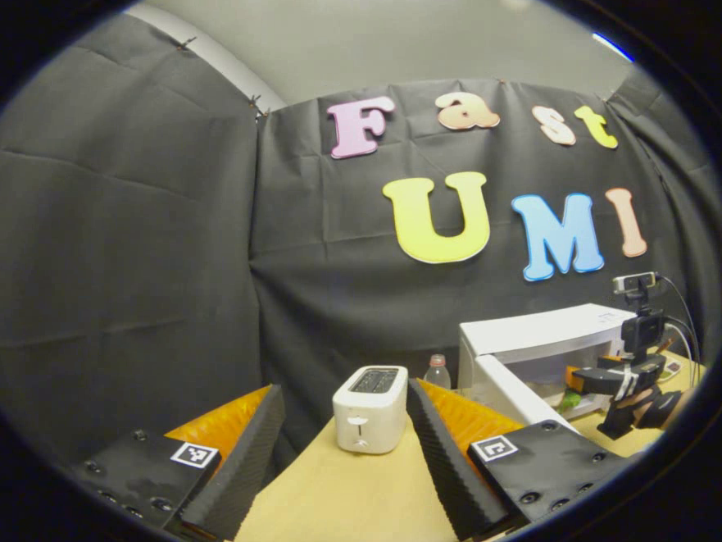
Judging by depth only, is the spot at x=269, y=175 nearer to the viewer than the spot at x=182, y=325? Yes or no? No
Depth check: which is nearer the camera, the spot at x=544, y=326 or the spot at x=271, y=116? The spot at x=544, y=326
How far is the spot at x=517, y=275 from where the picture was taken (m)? 0.750 m
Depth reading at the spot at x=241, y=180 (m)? 0.847 m
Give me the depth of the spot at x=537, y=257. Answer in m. 0.740 m
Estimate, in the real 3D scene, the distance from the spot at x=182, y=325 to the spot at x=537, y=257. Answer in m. 1.092 m
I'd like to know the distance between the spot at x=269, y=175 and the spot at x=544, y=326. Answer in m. 1.080 m
